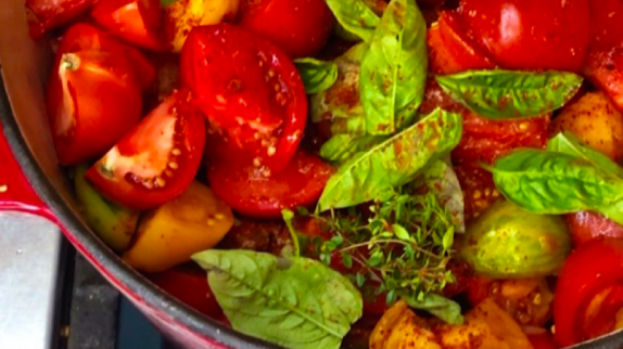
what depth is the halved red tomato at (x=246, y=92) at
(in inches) 20.0 inches.
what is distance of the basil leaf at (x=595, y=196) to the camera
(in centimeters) 49.3 centimeters.
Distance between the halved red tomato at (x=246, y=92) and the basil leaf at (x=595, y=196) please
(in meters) 0.112 meters.
